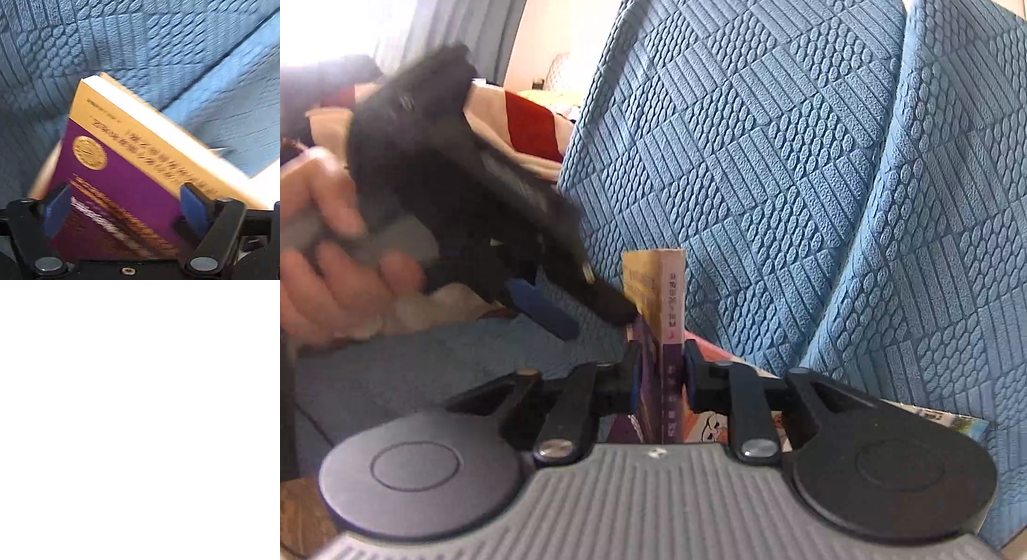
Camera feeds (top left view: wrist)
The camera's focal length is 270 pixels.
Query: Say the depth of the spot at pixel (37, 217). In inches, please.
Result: 3.6 in
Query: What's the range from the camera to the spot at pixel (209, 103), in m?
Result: 0.335 m
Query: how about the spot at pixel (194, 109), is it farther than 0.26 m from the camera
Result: yes
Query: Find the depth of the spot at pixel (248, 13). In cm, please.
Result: 26.1 cm
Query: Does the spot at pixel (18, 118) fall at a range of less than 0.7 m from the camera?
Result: yes
